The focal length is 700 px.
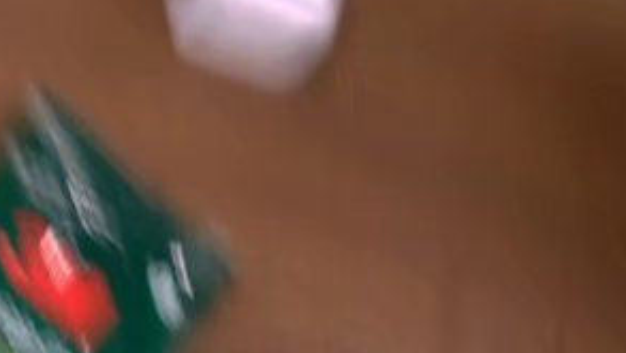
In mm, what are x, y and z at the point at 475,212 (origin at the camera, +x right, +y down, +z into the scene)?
(115, 27, 515)

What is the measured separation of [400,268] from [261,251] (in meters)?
0.10

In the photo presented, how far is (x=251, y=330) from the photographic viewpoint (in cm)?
38.6

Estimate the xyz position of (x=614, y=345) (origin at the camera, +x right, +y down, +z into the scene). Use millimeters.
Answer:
(228, 130, 549)

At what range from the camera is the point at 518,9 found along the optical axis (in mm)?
624

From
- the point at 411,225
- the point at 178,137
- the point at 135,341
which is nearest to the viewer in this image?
the point at 135,341

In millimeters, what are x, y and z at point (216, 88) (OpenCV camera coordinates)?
(-60, -54, 429)

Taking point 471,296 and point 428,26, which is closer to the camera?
point 471,296

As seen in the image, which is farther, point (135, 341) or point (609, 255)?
point (609, 255)

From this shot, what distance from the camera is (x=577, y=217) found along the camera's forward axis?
1.889ft

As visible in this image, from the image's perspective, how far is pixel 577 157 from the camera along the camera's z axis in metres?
0.60

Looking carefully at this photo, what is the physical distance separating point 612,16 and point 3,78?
56.4 cm

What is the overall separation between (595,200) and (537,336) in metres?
0.15

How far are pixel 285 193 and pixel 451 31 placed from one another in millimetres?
224

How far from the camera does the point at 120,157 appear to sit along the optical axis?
1.240ft

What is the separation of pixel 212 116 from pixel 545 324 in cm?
28.6

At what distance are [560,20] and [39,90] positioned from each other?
18.64 inches

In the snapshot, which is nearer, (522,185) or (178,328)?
(178,328)

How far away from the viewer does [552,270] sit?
0.54m

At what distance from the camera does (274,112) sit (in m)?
0.45

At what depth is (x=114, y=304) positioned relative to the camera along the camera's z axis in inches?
13.43

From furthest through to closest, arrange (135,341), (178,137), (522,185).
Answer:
(522,185) → (178,137) → (135,341)

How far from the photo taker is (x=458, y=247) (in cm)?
49.4
